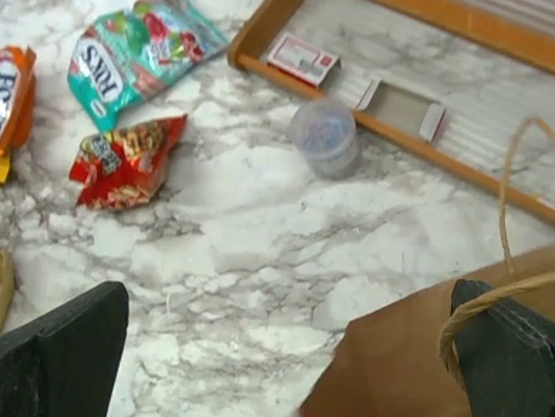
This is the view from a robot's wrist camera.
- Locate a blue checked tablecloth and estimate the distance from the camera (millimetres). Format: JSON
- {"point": null, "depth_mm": null}
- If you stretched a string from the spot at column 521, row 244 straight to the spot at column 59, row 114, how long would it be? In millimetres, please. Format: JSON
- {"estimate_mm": 524}
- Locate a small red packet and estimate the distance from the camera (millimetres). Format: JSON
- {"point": [124, 160], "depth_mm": 541}
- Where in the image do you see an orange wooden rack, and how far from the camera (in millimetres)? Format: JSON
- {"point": [497, 6], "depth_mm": 384}
